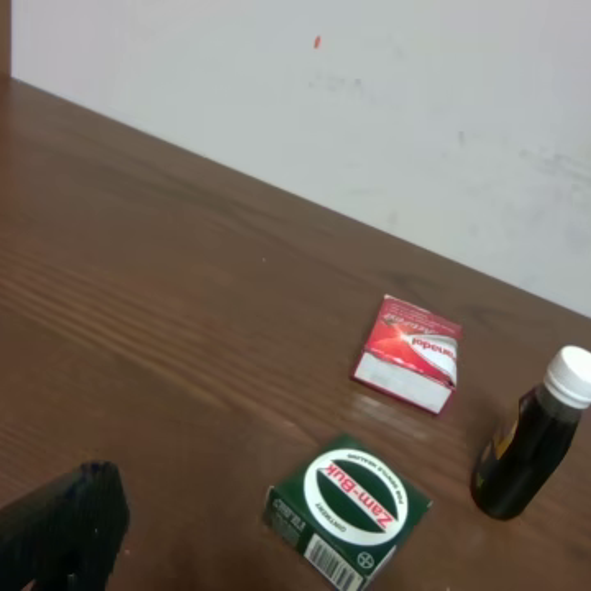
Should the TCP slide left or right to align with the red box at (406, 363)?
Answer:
right
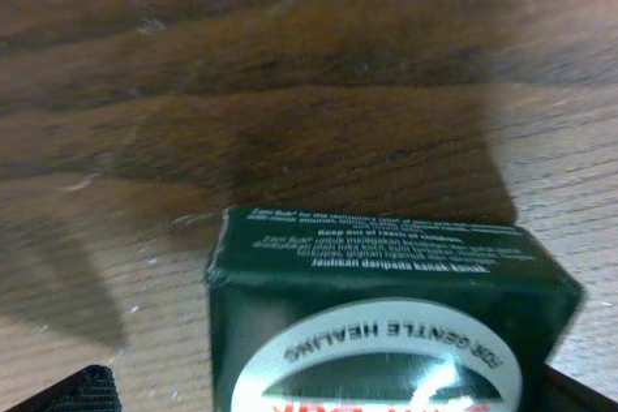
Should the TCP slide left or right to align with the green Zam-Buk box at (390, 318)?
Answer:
right
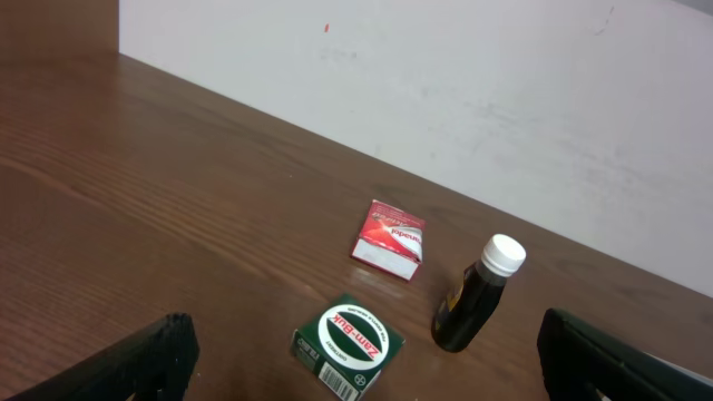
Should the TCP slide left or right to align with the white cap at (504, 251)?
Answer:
right
